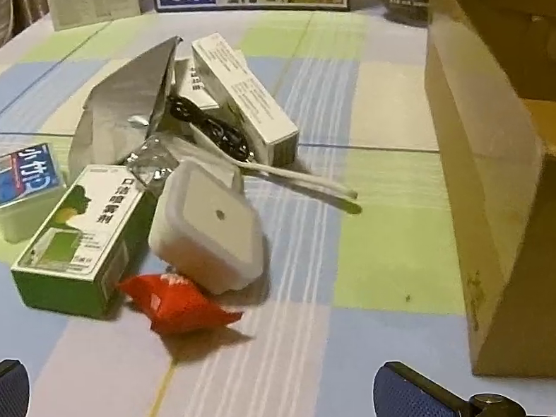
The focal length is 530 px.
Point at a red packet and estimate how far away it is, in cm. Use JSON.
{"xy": [179, 302], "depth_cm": 26.3}
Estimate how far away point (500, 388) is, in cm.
22.8
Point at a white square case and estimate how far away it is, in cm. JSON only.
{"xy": [207, 231], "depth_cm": 27.7}
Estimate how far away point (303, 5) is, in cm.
66.7
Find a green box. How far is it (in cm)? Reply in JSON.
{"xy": [83, 238], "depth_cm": 30.8}
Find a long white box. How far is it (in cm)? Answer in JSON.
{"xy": [246, 97], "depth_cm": 38.5}
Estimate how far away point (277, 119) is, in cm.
37.3
